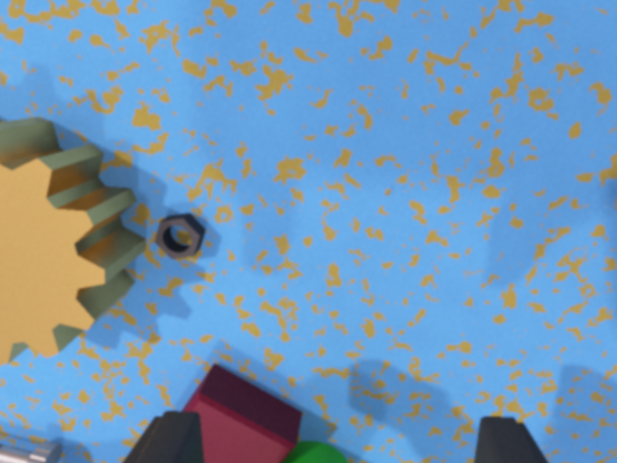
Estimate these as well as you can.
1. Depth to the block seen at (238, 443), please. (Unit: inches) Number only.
4.8
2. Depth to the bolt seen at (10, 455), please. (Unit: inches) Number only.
5.5
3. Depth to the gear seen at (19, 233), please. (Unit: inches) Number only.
4.0
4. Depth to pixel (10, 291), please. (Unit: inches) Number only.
4.2
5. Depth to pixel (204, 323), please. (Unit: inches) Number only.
5.0
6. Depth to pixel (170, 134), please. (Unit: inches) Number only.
4.4
